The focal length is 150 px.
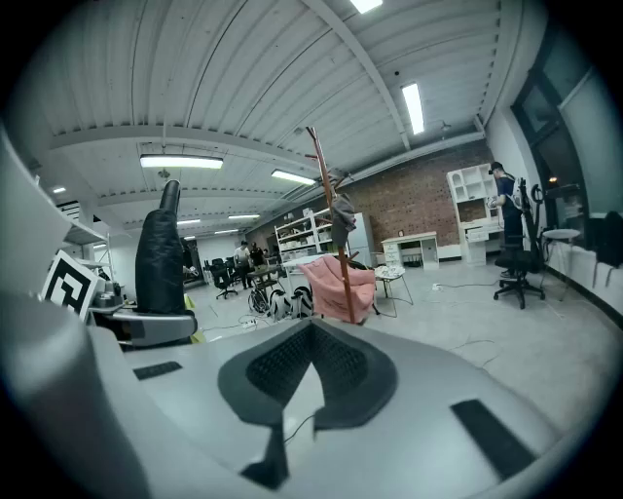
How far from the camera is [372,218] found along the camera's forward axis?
11.872 ft

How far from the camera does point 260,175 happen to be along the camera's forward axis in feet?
9.911

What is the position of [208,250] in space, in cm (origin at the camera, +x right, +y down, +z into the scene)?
(-370.1, 8.7, 455.5)

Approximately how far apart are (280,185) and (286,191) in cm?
48.2

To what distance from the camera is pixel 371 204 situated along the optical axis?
3.557m

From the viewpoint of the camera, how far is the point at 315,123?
1.799m

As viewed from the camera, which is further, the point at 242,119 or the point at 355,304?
the point at 242,119

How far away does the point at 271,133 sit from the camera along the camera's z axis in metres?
1.835

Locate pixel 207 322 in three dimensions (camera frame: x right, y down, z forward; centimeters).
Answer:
(-192.1, 133.8, 216.9)

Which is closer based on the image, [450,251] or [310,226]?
[450,251]

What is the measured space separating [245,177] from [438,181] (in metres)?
4.272

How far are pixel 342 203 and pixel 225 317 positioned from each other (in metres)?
2.841

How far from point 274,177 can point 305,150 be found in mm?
1115

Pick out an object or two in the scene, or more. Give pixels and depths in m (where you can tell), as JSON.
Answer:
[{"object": "umbrella", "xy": [160, 258]}, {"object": "coat rack", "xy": [346, 277], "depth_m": 0.738}]

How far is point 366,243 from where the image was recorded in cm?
330.4

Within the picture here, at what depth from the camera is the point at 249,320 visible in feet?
6.958

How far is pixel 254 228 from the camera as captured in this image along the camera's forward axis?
5524 millimetres

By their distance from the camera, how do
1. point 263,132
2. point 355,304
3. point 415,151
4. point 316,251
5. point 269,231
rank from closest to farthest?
point 355,304, point 263,132, point 415,151, point 316,251, point 269,231
